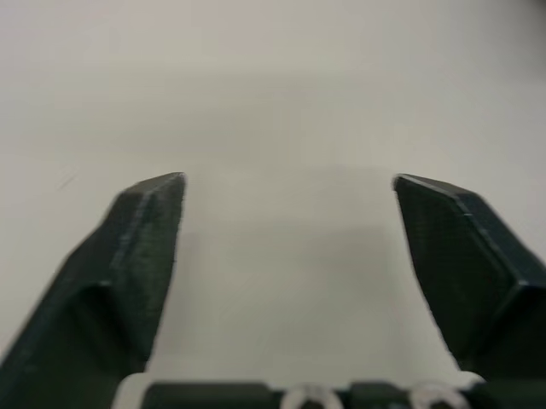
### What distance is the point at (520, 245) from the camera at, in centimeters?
The point at (520, 245) sits about 6.1 centimeters away.

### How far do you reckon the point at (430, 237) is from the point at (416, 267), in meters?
Approximately 0.009 meters.

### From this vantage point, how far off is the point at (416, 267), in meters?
Roughly 0.081 meters.

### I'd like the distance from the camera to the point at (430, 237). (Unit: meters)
0.076 meters, roughly.

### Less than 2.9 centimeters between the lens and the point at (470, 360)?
nope

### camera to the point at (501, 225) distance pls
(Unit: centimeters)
The depth is 6.4 centimeters.

